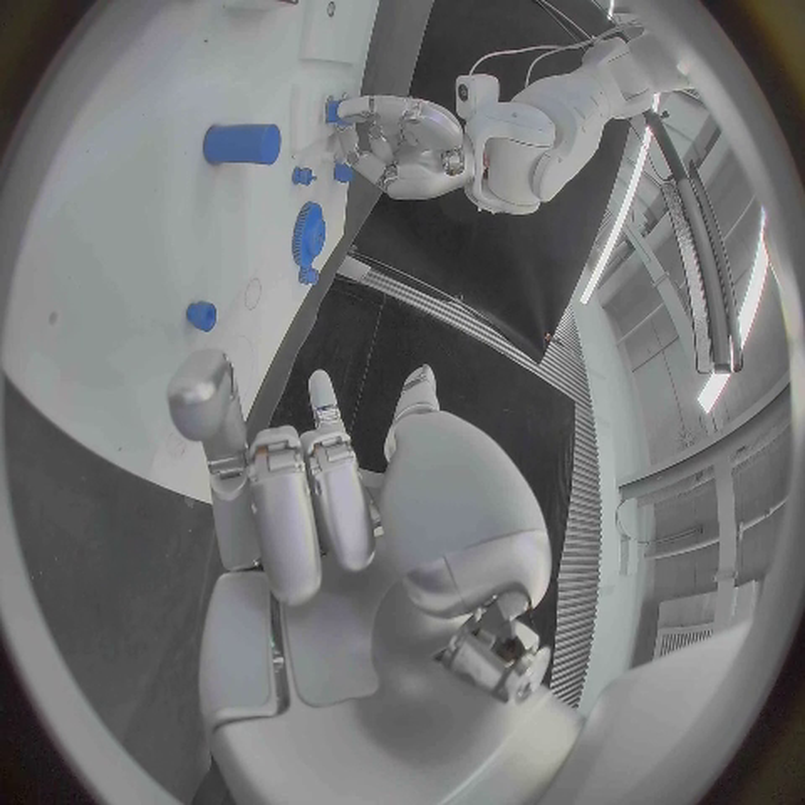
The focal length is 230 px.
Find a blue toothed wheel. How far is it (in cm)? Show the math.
Position in the image: (309, 230)
Endpoints: (303, 282), (313, 203)
Apparent size = sqrt((313 - 303)^2 + (282 - 203)^2) = 80 px
Real size: about 7.8 cm
Distance = focal length * real size / apparent size = 230 * 7.8 / 80 = 22.4 cm
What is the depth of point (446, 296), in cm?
106.7
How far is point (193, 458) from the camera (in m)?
0.133
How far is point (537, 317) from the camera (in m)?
1.033
